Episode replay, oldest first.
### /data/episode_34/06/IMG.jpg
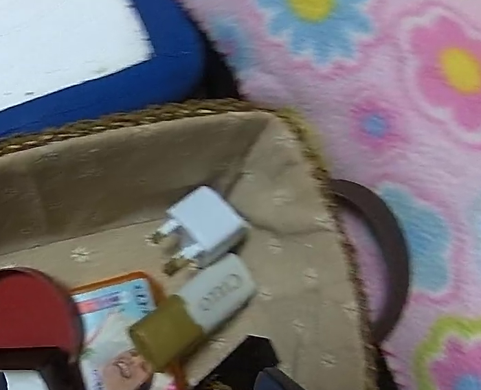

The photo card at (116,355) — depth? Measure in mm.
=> About 268 millimeters.
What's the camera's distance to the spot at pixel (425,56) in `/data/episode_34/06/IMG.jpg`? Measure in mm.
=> Roughly 232 millimeters.
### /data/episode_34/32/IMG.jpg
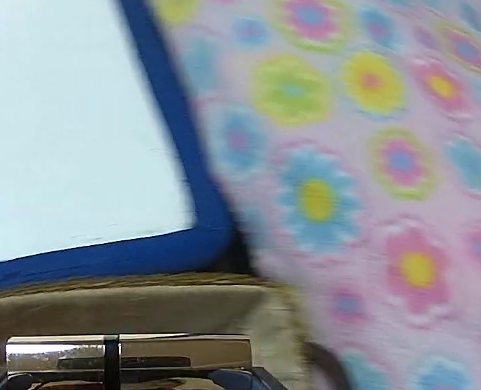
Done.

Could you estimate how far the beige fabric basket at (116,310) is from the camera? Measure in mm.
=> It's roughly 330 millimeters from the lens.
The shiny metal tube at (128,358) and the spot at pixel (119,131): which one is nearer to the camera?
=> The shiny metal tube at (128,358) sits closer.
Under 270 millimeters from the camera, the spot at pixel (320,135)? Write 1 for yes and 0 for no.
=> 0
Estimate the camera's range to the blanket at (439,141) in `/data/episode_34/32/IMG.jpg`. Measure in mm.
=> Maybe 370 millimeters.
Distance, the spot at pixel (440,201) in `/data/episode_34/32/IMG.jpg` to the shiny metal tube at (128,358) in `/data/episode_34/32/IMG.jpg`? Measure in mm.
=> Looks like 277 millimeters.
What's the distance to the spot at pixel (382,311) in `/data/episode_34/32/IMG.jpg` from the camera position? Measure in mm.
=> The camera is 315 millimeters from the spot at pixel (382,311) in `/data/episode_34/32/IMG.jpg`.
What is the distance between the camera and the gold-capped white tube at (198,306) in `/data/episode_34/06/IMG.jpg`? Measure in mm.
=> Roughly 277 millimeters from the viewpoint.
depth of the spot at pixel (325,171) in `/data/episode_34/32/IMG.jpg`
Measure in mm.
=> It's about 355 millimeters away.
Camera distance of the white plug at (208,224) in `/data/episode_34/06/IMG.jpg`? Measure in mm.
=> Around 286 millimeters.
